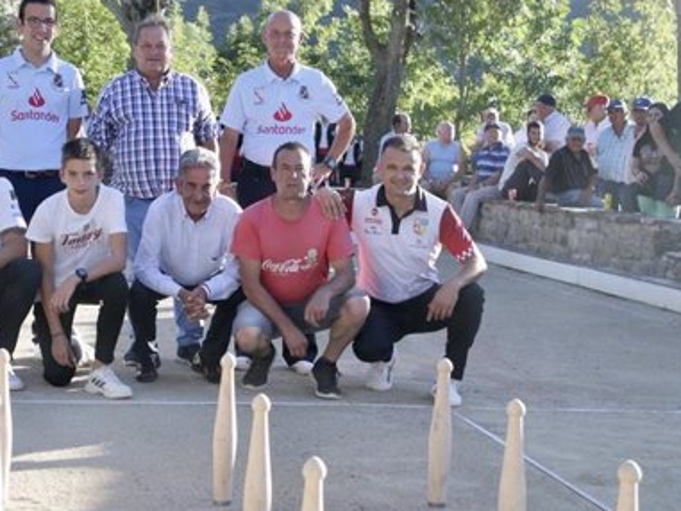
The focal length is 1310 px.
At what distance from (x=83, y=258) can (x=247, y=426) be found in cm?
161

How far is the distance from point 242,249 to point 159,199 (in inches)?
27.3

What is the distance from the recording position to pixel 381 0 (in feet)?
136

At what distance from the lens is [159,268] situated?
7820mm

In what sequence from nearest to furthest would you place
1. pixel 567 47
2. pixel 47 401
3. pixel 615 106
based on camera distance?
pixel 47 401, pixel 615 106, pixel 567 47

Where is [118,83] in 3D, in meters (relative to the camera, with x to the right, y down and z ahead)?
(-1.42, -1.11, 8.33)

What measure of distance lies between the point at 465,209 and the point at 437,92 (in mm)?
26323

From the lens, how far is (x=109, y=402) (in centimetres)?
713

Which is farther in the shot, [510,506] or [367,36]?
[367,36]

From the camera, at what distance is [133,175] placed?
833 centimetres

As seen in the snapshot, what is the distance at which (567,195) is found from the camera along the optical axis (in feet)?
54.9

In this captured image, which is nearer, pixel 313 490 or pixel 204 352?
pixel 313 490

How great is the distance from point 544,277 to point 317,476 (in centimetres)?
1197

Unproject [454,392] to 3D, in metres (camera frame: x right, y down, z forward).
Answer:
(0.65, 0.78, 7.57)

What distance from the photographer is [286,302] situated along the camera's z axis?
773 centimetres

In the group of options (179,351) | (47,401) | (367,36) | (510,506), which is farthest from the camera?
(367,36)

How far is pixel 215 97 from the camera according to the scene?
66.7m

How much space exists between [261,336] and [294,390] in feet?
1.57

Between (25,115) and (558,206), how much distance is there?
9.04 m

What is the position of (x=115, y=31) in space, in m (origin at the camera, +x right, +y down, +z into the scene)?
(-12.09, -12.07, 69.87)

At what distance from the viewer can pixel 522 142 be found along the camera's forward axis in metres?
17.3

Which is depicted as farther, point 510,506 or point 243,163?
point 243,163

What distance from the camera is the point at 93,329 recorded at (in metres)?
9.60
